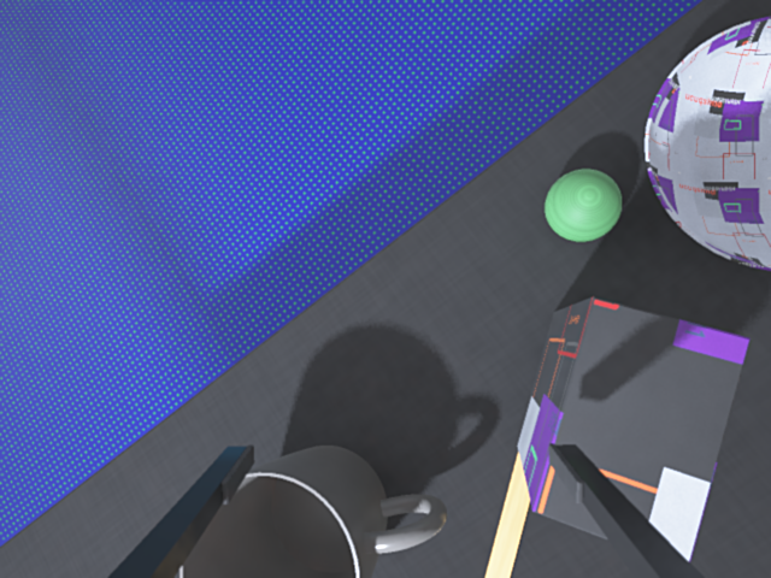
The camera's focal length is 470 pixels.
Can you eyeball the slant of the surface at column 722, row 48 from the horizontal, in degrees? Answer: 53
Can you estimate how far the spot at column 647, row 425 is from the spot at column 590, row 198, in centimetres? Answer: 13.6
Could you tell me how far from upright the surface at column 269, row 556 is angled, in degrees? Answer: 6
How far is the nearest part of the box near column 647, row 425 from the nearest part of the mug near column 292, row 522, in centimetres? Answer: 4.9
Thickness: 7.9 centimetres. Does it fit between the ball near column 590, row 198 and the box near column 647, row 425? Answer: no
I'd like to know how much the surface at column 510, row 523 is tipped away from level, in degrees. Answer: 0
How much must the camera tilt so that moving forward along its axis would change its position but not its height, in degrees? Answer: 76
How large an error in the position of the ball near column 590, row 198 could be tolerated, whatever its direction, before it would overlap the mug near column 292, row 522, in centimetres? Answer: 17.1
